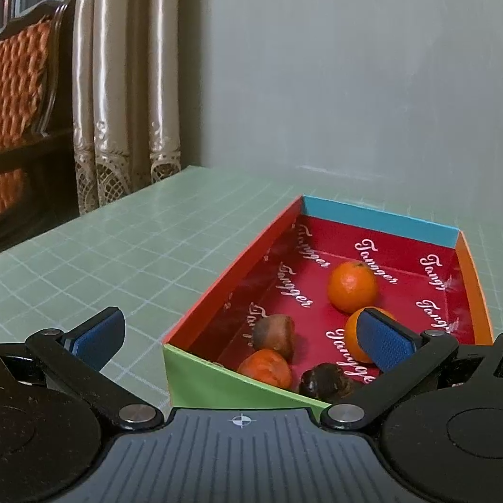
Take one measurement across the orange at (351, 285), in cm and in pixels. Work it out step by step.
Actual size: about 3.9 cm
Edge pixels: (327, 297), (374, 276)
Size in pixels = sqrt((374 - 327)^2 + (297 - 276)^2) = 51 px
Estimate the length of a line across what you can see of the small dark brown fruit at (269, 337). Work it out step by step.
Actual size: about 2.6 cm
Edge pixels: (252, 337), (294, 338)
Size in pixels = sqrt((294 - 252)^2 + (338 - 337)^2) = 42 px
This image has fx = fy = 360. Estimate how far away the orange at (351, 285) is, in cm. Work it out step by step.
Depth = focal length * actual size / size in pixels = 360 * 3.9 / 51 = 27.5 cm
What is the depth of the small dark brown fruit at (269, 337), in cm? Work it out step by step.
Depth = focal length * actual size / size in pixels = 360 * 2.6 / 42 = 22.3 cm
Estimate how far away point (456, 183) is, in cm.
48.2
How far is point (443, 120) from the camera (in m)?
0.46
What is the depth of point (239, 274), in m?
0.23
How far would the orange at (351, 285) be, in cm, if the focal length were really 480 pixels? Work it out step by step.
Depth = focal length * actual size / size in pixels = 480 * 3.9 / 51 = 36.7 cm
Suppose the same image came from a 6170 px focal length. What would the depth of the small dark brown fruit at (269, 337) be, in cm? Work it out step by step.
Depth = focal length * actual size / size in pixels = 6170 * 2.6 / 42 = 382.0 cm
